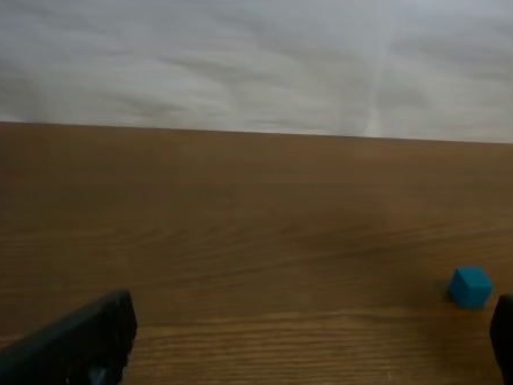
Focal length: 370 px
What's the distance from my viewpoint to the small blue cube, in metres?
0.337
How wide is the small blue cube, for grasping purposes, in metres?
0.037
